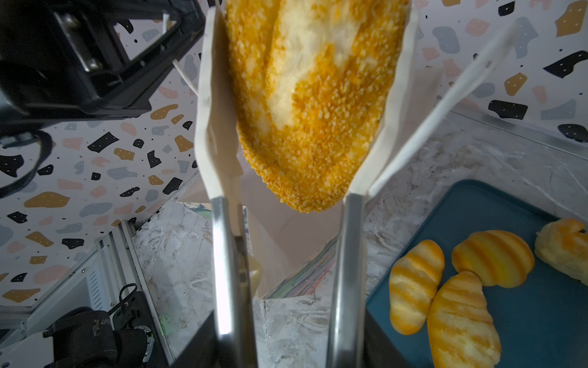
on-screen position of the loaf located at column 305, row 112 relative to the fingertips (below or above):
above
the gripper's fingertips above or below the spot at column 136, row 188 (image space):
below
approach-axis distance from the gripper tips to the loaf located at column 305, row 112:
0.031 m
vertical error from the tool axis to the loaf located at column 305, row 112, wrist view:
0.073 m up
